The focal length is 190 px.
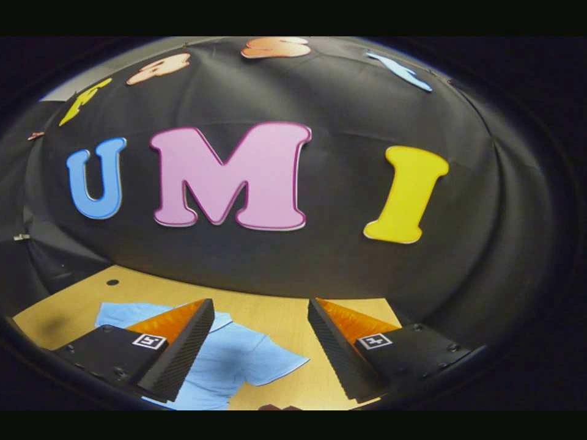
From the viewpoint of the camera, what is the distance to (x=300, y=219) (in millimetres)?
431

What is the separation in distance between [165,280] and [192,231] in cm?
34.7

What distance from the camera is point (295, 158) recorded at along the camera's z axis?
1.215 feet

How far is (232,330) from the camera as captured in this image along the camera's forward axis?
1.263 feet

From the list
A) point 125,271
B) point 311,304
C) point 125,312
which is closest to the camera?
point 311,304

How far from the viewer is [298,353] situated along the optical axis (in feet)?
1.124

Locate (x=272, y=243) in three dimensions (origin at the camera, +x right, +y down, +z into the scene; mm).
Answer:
(-52, 66, 458)

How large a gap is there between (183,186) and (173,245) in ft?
0.705

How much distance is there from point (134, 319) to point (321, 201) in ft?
2.127

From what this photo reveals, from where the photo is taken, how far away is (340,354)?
6.8 centimetres

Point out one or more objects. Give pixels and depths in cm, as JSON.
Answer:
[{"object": "light blue polo shirt", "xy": [230, 360], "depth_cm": 27.4}]

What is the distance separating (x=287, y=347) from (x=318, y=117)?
62.1 cm

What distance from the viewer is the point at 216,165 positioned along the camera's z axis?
36.4cm

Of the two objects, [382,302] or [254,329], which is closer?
[254,329]

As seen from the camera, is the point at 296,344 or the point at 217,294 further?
the point at 217,294

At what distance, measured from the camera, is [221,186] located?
386 mm

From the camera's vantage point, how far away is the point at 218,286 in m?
0.543

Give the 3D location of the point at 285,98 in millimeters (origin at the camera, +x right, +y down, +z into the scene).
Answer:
(0, -302, 309)
